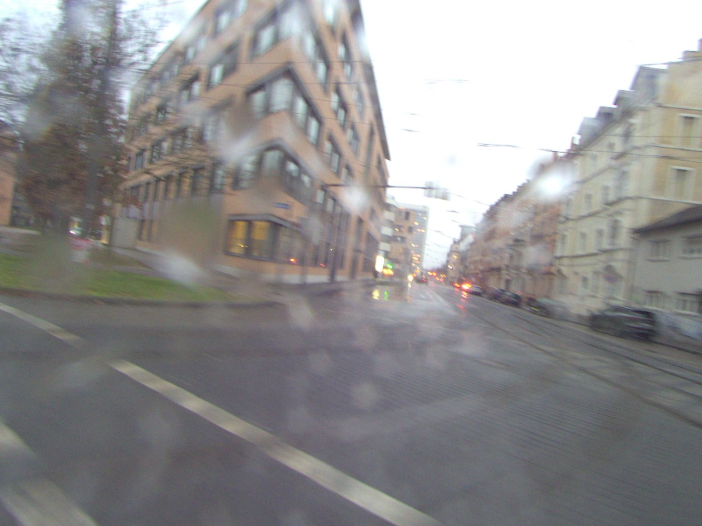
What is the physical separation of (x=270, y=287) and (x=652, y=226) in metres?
24.2

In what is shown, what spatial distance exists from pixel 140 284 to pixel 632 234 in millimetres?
30966

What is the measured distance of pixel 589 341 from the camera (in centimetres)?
1637

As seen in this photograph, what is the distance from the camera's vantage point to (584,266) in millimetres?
37855

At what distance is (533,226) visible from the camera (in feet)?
188

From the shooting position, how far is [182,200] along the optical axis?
109ft

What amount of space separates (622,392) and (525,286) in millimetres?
52971

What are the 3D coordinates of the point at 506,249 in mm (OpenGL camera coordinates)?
(24577, 2062, -67271)

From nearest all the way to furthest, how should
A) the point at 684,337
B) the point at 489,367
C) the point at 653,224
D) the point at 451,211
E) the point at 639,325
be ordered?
the point at 489,367 < the point at 639,325 < the point at 684,337 < the point at 653,224 < the point at 451,211

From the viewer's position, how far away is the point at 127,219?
44094 mm

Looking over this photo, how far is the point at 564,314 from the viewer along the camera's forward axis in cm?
3170

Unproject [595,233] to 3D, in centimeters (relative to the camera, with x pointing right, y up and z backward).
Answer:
(2107, 242, -3642)

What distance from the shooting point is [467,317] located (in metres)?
19.5

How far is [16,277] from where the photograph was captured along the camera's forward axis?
11.8 metres

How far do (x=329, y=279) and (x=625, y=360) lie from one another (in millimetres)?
26733

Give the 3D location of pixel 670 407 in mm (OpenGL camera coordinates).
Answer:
(5272, -2293, -6834)

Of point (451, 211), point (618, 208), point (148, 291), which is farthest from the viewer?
point (451, 211)

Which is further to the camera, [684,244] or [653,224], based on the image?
[653,224]

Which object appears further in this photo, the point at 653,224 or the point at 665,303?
the point at 653,224

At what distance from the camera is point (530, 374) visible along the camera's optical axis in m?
8.05

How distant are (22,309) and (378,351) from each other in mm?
6597

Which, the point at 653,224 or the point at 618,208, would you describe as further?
the point at 618,208

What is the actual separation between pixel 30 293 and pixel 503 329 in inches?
570
